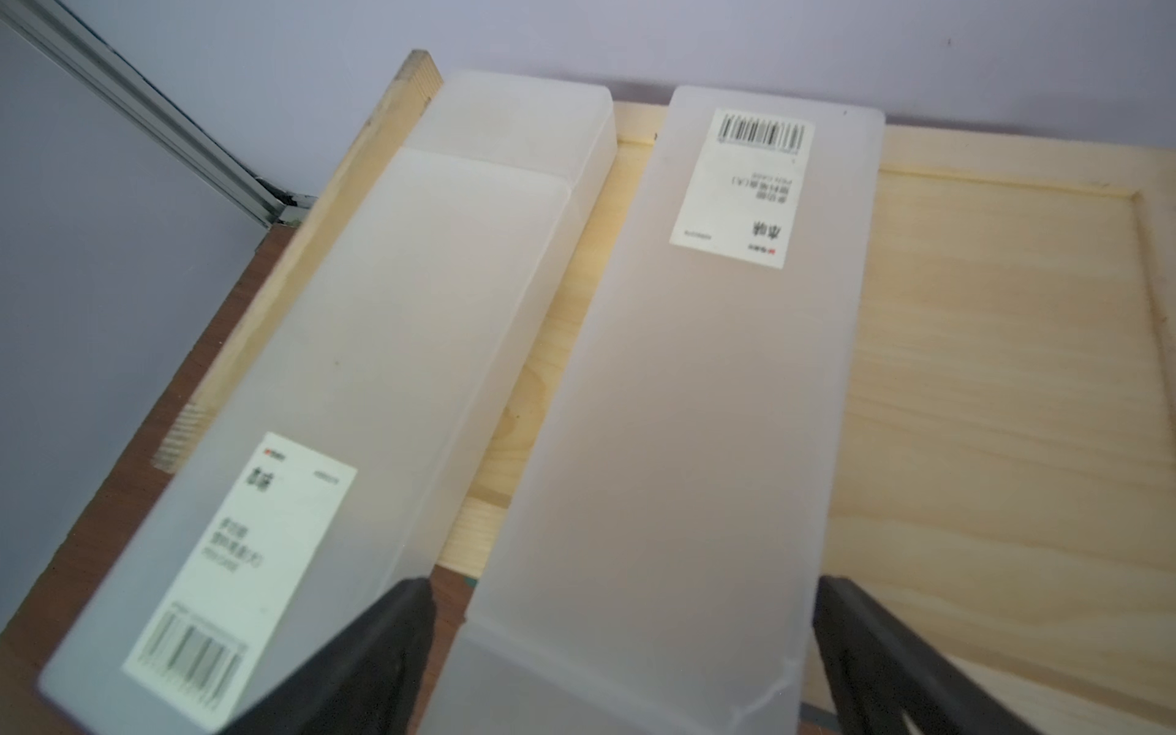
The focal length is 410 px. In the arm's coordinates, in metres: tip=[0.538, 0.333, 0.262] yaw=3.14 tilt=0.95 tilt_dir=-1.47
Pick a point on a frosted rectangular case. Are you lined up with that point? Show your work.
Frosted rectangular case: at (643, 603)
Where the gripper would land if it went straight down: (609, 604)
Error right in the image ≈ 0.008 m
Error up in the image ≈ 0.000 m
Image right, in the arm's axes = (cos(yaw), sin(yaw)) = (cos(3.14), sin(3.14)) = (-1.000, 0.002)
Image up, in the arm's axes = (-sin(yaw), cos(yaw)) = (-0.002, -1.000)
Move = error right × image right + error up × image up = 0.008 × (-1.000, 0.002) + 0.000 × (-0.002, -1.000) = (-0.008, 0.000) m
Goal = tip + move = (0.538, 0.333) + (-0.008, 0.000) = (0.530, 0.333) m
Distance to move = √((-0.008)² + 0.000²) = 0.008 m
Lined up (within 0.02 m)? 0.008 < 0.02, so yes
